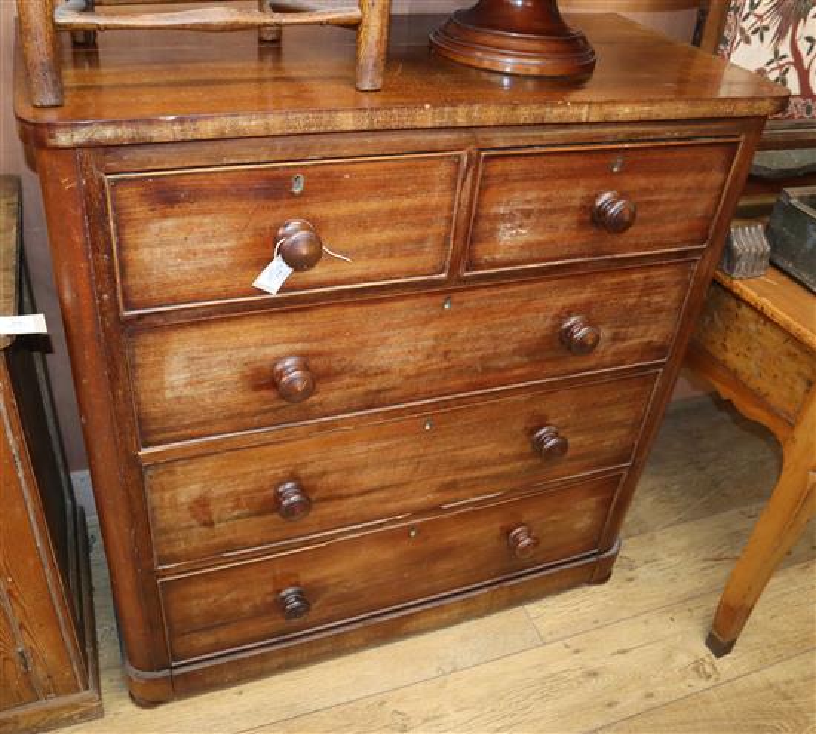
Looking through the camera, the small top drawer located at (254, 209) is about one hundred sixty-two centimetres away.
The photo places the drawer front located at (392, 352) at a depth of one hundred eighty-six centimetres.
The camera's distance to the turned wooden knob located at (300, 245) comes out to one hundred sixty-three centimetres.
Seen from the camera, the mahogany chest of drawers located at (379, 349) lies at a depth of one hundred eighty-four centimetres.
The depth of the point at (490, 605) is two hundred thirty-seven centimetres.
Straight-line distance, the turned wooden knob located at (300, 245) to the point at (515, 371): forty-nine centimetres.
